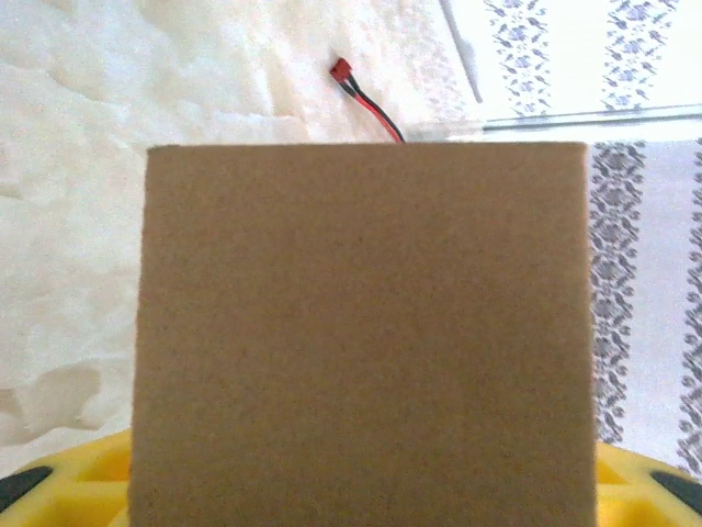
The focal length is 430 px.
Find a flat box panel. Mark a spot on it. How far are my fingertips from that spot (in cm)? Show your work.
Where the fingertips would meet: at (347, 424), depth: about 9.4 cm
Flat box panel: at (362, 329), depth: about 5.0 cm
Ahead = object depth - fingertip depth = 5.0 - 9.4 = -4.4 cm
Right of the fingertips: about 0.1 cm
Down from the fingertips: about -2.7 cm
Distance = sqrt(ahead^2 + right^2 + down^2) = sqrt((-4.4)^2 + 0.1^2 + (-2.7)^2) = 5.2 cm
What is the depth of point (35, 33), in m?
0.143
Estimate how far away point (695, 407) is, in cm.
57.8
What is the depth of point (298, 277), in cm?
5.1
